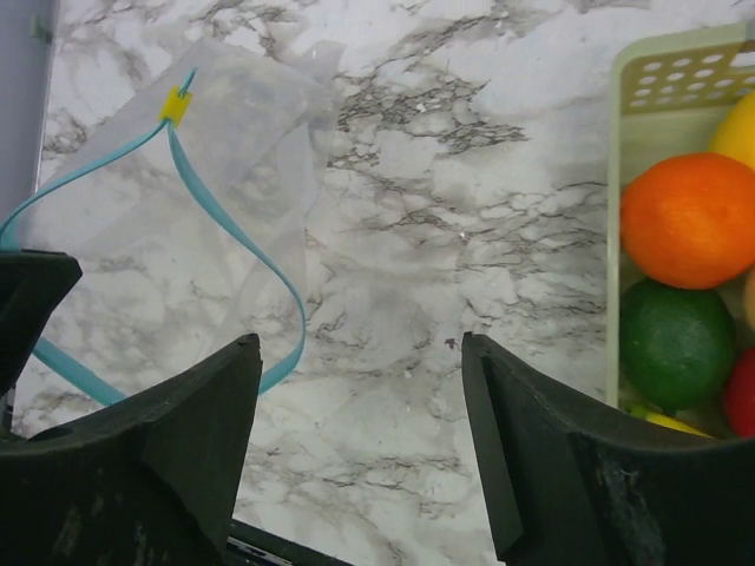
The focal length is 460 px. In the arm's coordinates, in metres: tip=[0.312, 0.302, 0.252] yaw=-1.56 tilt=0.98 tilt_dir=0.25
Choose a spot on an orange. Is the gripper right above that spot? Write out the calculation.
Orange: at (688, 211)
Going straight down, the gripper lands at: (476, 329)
Error right in the image ≈ 0.126 m
Error up in the image ≈ 0.061 m
Image right, in the arm's axes = (cos(yaw), sin(yaw)) = (cos(-1.56), sin(-1.56)) = (0.011, -1.000)
Image up, in the arm's axes = (-sin(yaw), cos(yaw)) = (1.000, 0.011)
Move = error right · image right + error up · image up = 0.126 · (0.011, -1.000) + 0.061 · (1.000, 0.011) = (0.062, -0.125) m
Target = tip + move = (0.312, 0.302) + (0.062, -0.125) = (0.374, 0.177) m
Length of the move = √(0.062² + (-0.125)²) = 0.140 m
Lined up (within 0.02 m)? 0.140 ≥ 0.02, so no
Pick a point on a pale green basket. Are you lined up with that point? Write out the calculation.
Pale green basket: at (677, 83)
Going straight down, the gripper lands at: (476, 329)
Error right in the image ≈ 0.138 m
Error up in the image ≈ 0.152 m
Image right, in the arm's axes = (cos(yaw), sin(yaw)) = (cos(-1.56), sin(-1.56)) = (0.011, -1.000)
Image up, in the arm's axes = (-sin(yaw), cos(yaw)) = (1.000, 0.011)
Move = error right · image right + error up · image up = 0.138 · (0.011, -1.000) + 0.152 · (1.000, 0.011) = (0.154, -0.136) m
Target = tip + move = (0.312, 0.302) + (0.154, -0.136) = (0.466, 0.166) m
Length of the move = √(0.154² + (-0.136)²) = 0.205 m
Lined up (within 0.02 m)? 0.205 ≥ 0.02, so no
